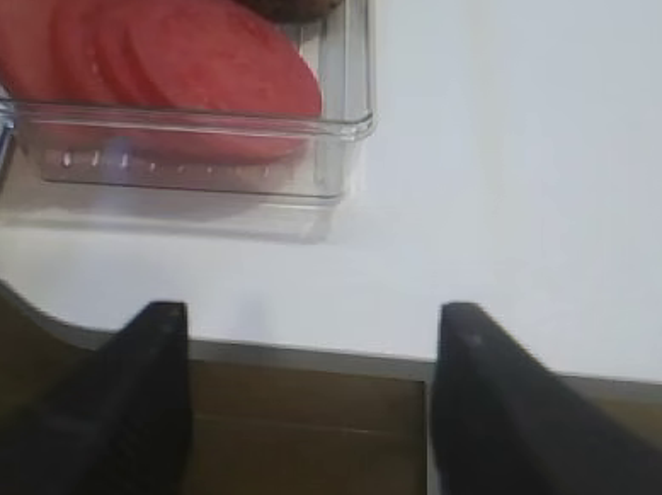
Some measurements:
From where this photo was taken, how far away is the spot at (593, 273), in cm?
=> Along the camera's viewing axis, the spot at (593, 273) is 31.7 centimetres out.
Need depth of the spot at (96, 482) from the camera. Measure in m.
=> From the lens, the spot at (96, 482) is about 0.075 metres away.
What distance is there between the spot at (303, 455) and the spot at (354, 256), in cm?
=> The direct distance between the spot at (303, 455) and the spot at (354, 256) works out to 79.8 centimetres.
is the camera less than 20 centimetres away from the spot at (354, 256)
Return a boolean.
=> false
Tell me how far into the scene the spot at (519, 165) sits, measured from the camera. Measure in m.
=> The z-distance from the camera to the spot at (519, 165) is 0.342 metres.
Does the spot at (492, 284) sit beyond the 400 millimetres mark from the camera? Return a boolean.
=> false
